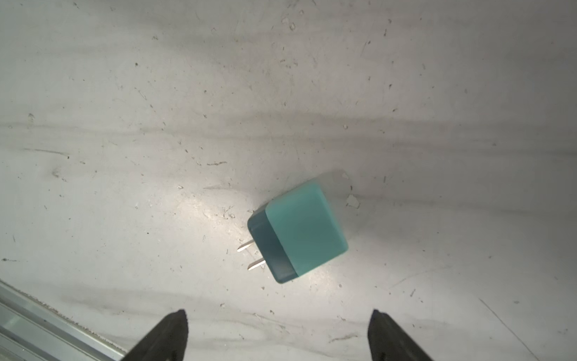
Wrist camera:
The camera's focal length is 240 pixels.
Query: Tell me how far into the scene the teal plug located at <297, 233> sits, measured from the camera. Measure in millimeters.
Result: 127
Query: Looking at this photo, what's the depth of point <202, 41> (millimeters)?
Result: 146
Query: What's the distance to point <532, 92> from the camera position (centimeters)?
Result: 13.4
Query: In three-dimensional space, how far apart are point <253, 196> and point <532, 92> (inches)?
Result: 6.5
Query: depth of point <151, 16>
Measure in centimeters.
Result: 14.7
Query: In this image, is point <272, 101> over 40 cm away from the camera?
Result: No.
